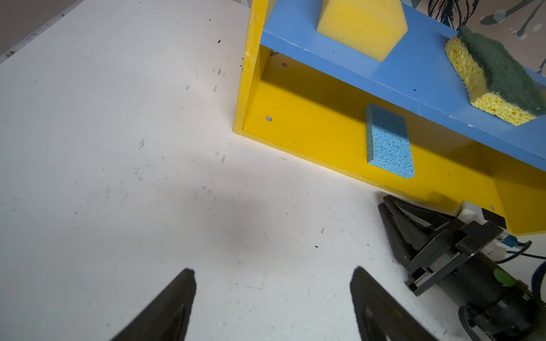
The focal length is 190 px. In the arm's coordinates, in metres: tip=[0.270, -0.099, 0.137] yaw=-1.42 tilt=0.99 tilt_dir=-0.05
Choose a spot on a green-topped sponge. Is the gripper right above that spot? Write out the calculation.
Green-topped sponge: at (496, 77)
Where the gripper would land: (237, 276)
Error right in the image ≈ 0.215 m
Error up in the image ≈ 0.158 m
Image right, in the arm's axes = (cos(yaw), sin(yaw)) = (cos(-1.42), sin(-1.42)) = (0.150, -0.989)
Image up, in the arm's axes = (-sin(yaw), cos(yaw)) = (0.989, 0.150)
Move = error right · image right + error up · image up = 0.215 · (0.150, -0.989) + 0.158 · (0.989, 0.150) = (0.189, -0.189) m
Target = tip + move = (0.270, -0.099) + (0.189, -0.189) = (0.459, -0.288) m
Distance to move = √(0.189² + (-0.189)²) = 0.267 m
Lined up (within 0.02 m)? 0.267 ≥ 0.02, so no
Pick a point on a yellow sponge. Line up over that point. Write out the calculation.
Yellow sponge: at (360, 26)
Where the gripper would land: (237, 276)
Error right in the image ≈ 0.071 m
Error up in the image ≈ 0.179 m
Image right, in the arm's axes = (cos(yaw), sin(yaw)) = (cos(-1.42), sin(-1.42)) = (0.150, -0.989)
Image up, in the arm's axes = (-sin(yaw), cos(yaw)) = (0.989, 0.150)
Move = error right · image right + error up · image up = 0.071 · (0.150, -0.989) + 0.179 · (0.989, 0.150) = (0.188, -0.043) m
Target = tip + move = (0.270, -0.099) + (0.188, -0.043) = (0.458, -0.142) m
Distance to move = √(0.188² + (-0.043)²) = 0.193 m
Lined up already (within 0.02 m)? 0.193 ≥ 0.02, so no
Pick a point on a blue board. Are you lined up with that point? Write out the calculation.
Blue board: at (414, 73)
Where the gripper would land: (237, 276)
Error right in the image ≈ 0.146 m
Error up in the image ≈ 0.170 m
Image right, in the arm's axes = (cos(yaw), sin(yaw)) = (cos(-1.42), sin(-1.42)) = (0.150, -0.989)
Image up, in the arm's axes = (-sin(yaw), cos(yaw)) = (0.989, 0.150)
Move = error right · image right + error up · image up = 0.146 · (0.150, -0.989) + 0.170 · (0.989, 0.150) = (0.190, -0.119) m
Target = tip + move = (0.270, -0.099) + (0.190, -0.119) = (0.460, -0.218) m
Distance to move = √(0.190² + (-0.119)²) = 0.224 m
Lined up (within 0.02 m)? 0.224 ≥ 0.02, so no
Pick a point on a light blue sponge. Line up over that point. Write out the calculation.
Light blue sponge: at (388, 141)
Where the gripper would land: (237, 276)
Error right in the image ≈ 0.232 m
Error up in the image ≈ 0.185 m
Image right, in the arm's axes = (cos(yaw), sin(yaw)) = (cos(-1.42), sin(-1.42)) = (0.150, -0.989)
Image up, in the arm's axes = (-sin(yaw), cos(yaw)) = (0.989, 0.150)
Move = error right · image right + error up · image up = 0.232 · (0.150, -0.989) + 0.185 · (0.989, 0.150) = (0.218, -0.202) m
Target = tip + move = (0.270, -0.099) + (0.218, -0.202) = (0.488, -0.301) m
Distance to move = √(0.218² + (-0.202)²) = 0.297 m
Lined up already (within 0.02 m)? 0.297 ≥ 0.02, so no
